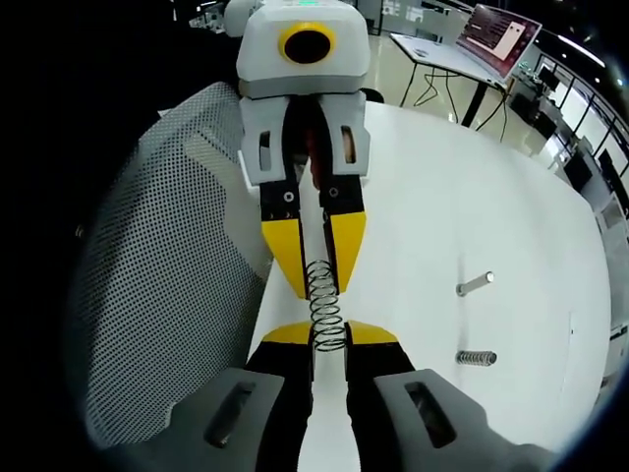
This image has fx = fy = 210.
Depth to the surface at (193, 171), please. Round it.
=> About 16 centimetres from the camera.
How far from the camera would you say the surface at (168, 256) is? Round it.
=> Around 14 centimetres.
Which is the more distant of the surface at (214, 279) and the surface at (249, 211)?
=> The surface at (249, 211).
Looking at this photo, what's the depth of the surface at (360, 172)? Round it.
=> The camera is 12 centimetres from the surface at (360, 172).
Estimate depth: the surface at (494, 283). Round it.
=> It's roughly 20 centimetres from the lens.
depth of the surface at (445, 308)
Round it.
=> 20 centimetres, roughly.
